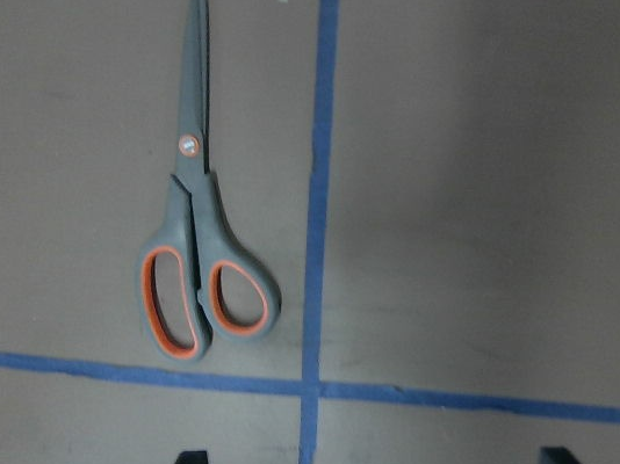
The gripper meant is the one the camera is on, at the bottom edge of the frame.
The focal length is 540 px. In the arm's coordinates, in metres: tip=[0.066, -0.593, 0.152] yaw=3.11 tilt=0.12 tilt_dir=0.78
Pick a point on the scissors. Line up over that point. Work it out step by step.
Scissors: at (194, 232)
Where the gripper would land: (370, 322)
Offset right in the image ≈ -0.100 m
Offset up in the image ≈ 0.051 m
Image right, in the arm's axes = (cos(yaw), sin(yaw)) = (cos(3.11), sin(3.11)) = (-1.000, 0.032)
Image up, in the arm's axes = (-sin(yaw), cos(yaw)) = (-0.032, -1.000)
Move = offset right * image right + offset up * image up = -0.100 * (-1.000, 0.032) + 0.051 * (-0.032, -1.000) = (0.098, -0.054) m
Target = tip + move = (0.066, -0.593) + (0.098, -0.054) = (0.164, -0.647) m
Distance to move = sqrt(0.098^2 + (-0.054)^2) = 0.112 m
Lined up before moving (within 0.02 m)? 0.112 >= 0.02, so no
